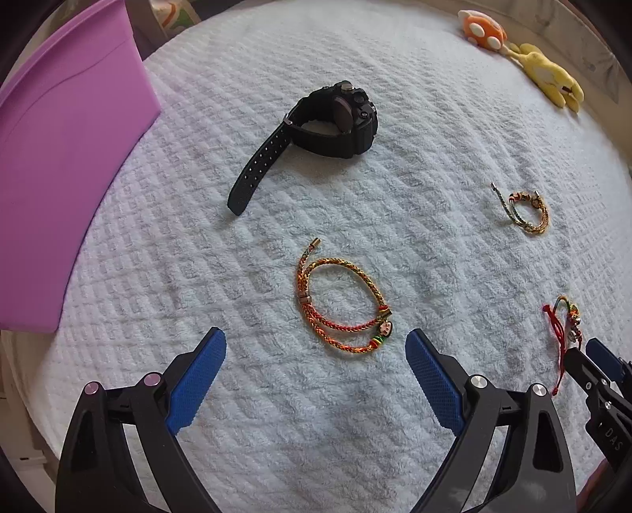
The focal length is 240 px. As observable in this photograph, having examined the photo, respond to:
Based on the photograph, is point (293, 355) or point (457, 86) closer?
point (293, 355)

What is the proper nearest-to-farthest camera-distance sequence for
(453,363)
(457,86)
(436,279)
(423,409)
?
(453,363), (423,409), (436,279), (457,86)

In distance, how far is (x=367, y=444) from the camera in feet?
0.377

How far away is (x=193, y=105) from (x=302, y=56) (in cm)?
15.1

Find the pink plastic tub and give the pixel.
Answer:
(66, 157)

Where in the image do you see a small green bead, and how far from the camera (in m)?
(378, 341), 0.132 m

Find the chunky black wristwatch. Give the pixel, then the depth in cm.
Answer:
(316, 126), 18.4 cm

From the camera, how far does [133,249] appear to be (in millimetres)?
156

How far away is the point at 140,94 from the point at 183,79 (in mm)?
100

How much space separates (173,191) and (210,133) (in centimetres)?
6.7

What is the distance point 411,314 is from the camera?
13.9 centimetres

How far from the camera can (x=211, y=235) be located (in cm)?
15.7

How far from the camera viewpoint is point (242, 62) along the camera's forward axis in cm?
22.6

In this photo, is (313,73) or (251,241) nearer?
(251,241)

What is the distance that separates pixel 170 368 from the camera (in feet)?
0.249

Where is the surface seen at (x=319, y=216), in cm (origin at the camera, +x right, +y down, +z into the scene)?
(0.2, -3.2, 15.9)

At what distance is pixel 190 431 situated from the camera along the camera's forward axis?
0.383 feet

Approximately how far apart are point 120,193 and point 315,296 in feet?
0.708

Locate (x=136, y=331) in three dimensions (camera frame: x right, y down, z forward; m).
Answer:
(-0.132, 0.049, 0.137)

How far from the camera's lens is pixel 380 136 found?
0.181 m
